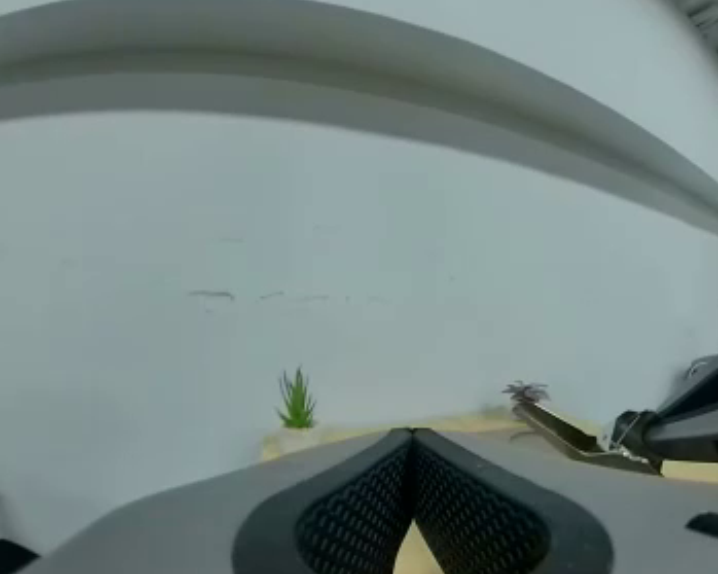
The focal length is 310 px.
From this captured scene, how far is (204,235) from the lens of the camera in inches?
21.11

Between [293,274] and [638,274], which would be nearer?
[293,274]

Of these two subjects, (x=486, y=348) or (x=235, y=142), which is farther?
(x=486, y=348)

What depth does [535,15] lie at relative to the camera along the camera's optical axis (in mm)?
544

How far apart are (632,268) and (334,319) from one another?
3.097 feet

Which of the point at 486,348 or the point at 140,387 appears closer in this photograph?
the point at 140,387

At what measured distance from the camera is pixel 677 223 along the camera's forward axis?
2.830ft

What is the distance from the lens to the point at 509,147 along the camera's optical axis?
680 millimetres

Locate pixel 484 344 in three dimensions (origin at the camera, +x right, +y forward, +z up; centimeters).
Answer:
(27.1, 63.5, -12.9)

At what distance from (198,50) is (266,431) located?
775 mm

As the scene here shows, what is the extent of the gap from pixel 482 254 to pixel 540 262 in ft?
0.575

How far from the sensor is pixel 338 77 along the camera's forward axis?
59.8 centimetres

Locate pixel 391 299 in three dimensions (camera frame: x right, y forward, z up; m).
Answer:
(0.063, 0.599, -0.024)

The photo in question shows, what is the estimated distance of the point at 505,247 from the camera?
65.9 cm

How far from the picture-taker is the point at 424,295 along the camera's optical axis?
0.613m

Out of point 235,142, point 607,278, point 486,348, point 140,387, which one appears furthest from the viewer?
point 607,278

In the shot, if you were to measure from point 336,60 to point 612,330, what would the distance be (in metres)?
1.026

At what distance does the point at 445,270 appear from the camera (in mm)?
624

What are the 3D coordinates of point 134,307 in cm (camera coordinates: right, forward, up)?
(-39.9, 50.6, -3.9)

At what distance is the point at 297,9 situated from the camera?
44.6cm

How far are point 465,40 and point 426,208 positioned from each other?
358 mm

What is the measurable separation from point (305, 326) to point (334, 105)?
44.9 centimetres

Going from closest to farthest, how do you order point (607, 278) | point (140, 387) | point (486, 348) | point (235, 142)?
point (140, 387) → point (235, 142) → point (486, 348) → point (607, 278)
